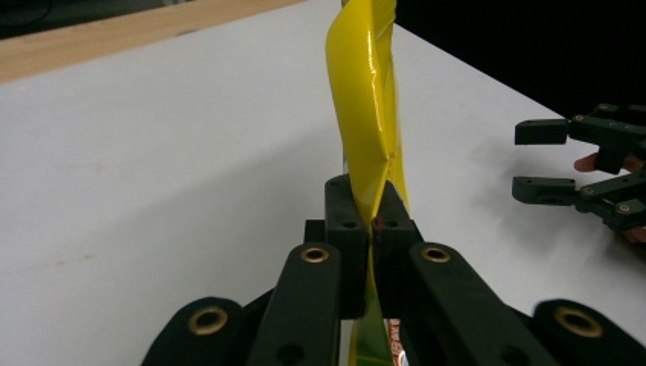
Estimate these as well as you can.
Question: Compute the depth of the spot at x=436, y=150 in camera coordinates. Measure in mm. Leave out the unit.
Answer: 316

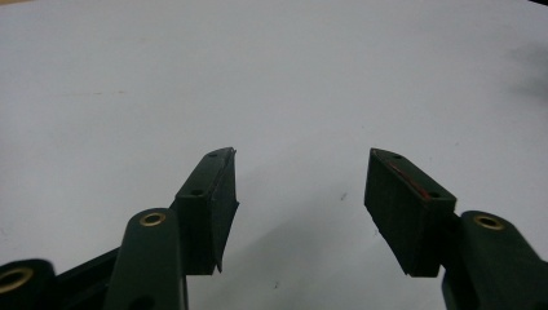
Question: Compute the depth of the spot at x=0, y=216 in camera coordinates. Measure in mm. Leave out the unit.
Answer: 123

